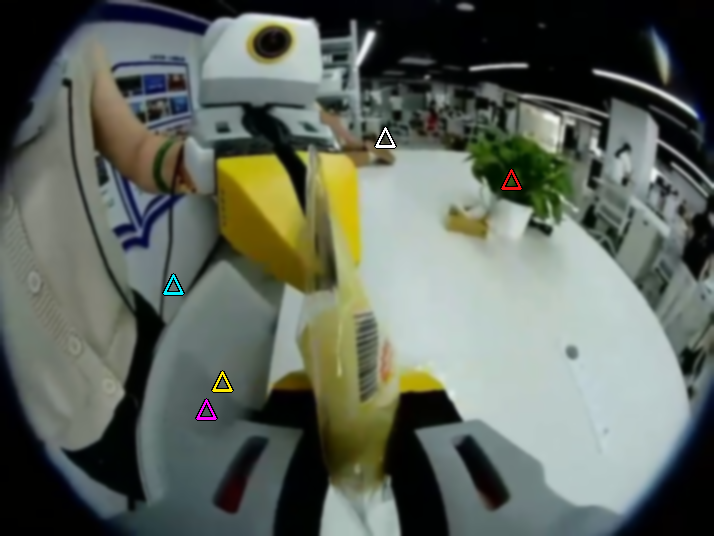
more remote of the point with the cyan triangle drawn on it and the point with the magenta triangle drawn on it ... The point with the cyan triangle drawn on it.
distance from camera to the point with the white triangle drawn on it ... 4.90 m.
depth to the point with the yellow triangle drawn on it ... 0.30 m.
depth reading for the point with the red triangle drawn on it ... 0.47 m.
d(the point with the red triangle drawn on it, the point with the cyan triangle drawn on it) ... 2.08 m.
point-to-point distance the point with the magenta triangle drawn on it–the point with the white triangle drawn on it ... 5.69 m.
